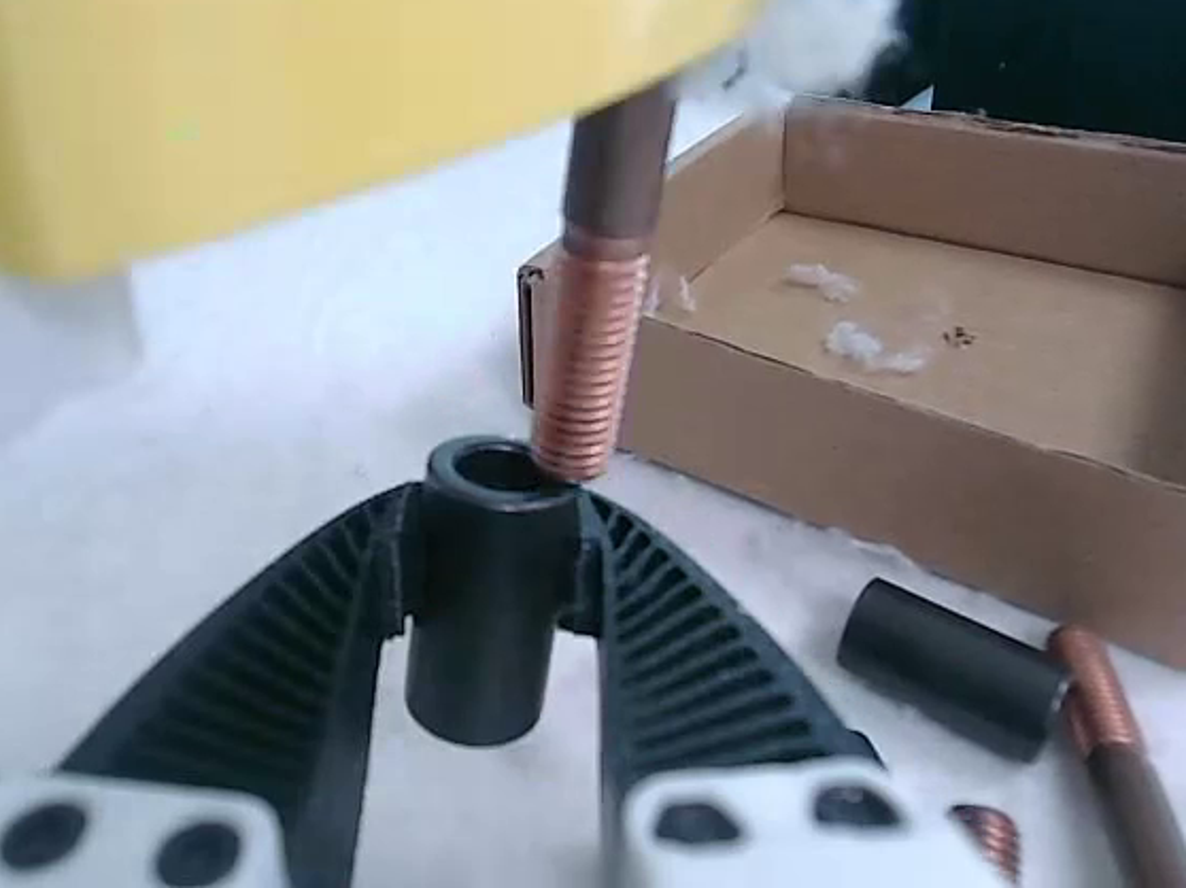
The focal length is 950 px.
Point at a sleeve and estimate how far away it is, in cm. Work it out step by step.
Location: (489, 638)
Edges: (464, 743), (507, 441)
Size in the image = sqrt((507 - 464)^2 + (743 - 441)^2) = 305 px
Actual size: about 4.3 cm
Depth = focal length * actual size / size in the image = 950 * 4.3 / 305 = 13.4 cm
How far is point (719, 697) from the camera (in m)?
0.090
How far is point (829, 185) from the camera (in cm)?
33.7
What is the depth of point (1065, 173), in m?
0.293
